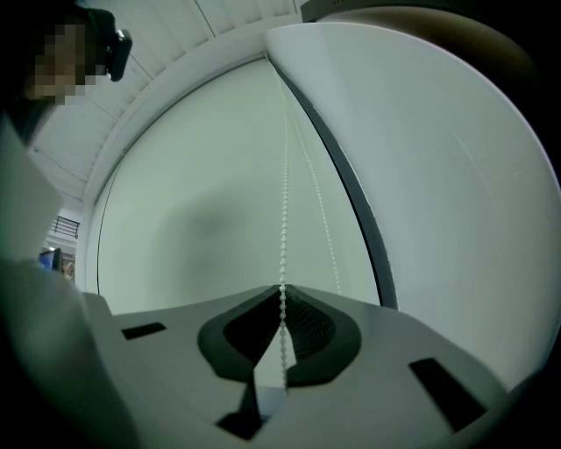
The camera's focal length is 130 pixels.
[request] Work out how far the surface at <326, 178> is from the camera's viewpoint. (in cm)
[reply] 26.6 cm.
